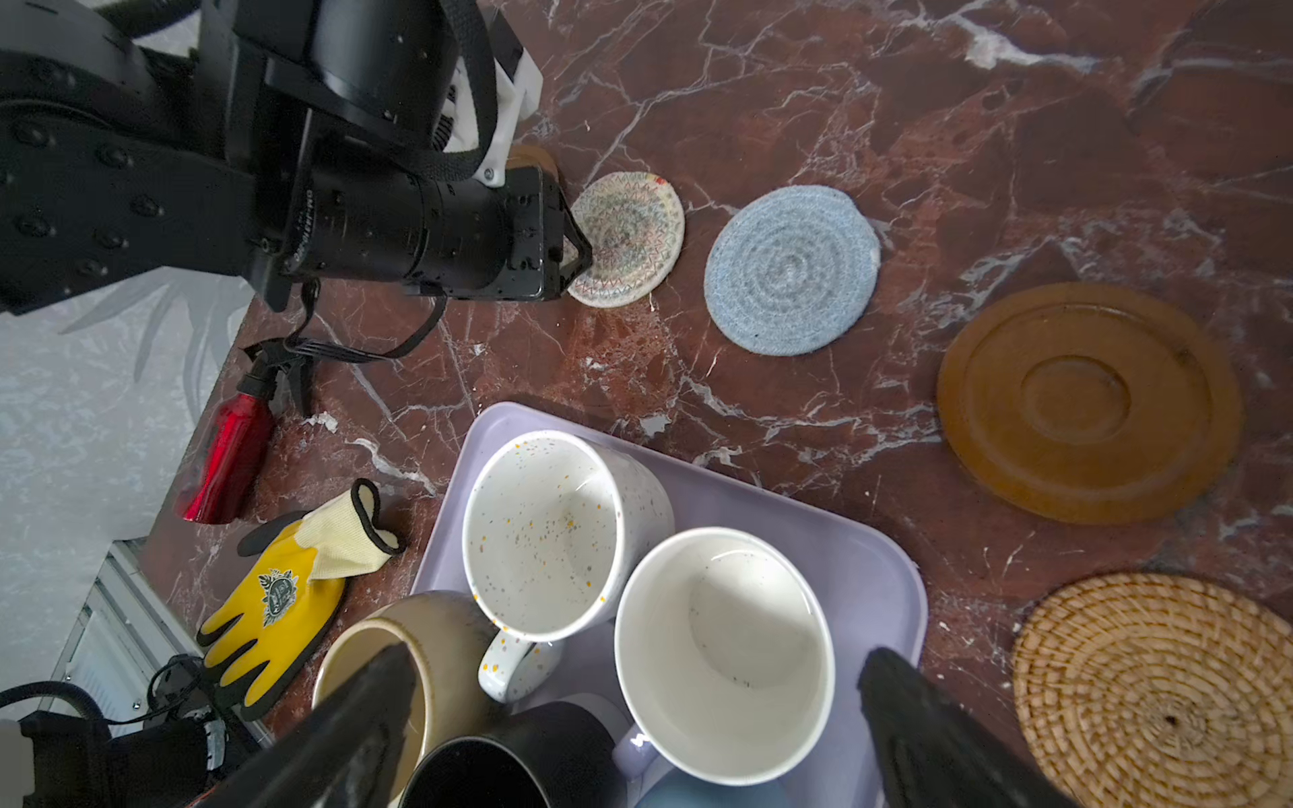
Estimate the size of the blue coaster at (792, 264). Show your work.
Actual size ≈ 10.5 cm
Edges: (744, 207), (837, 336)
Size in the image = √((837 - 744)² + (336 - 207)²) = 159 px
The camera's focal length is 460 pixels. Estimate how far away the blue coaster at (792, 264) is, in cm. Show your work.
Distance = focal length × actual size / size in the image = 460 × 10.5 / 159 = 30.4 cm
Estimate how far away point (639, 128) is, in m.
0.368
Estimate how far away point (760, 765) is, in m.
0.168
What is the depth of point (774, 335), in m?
0.280
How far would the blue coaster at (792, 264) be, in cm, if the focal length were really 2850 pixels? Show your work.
Distance = focal length × actual size / size in the image = 2850 × 10.5 / 159 = 188.2 cm
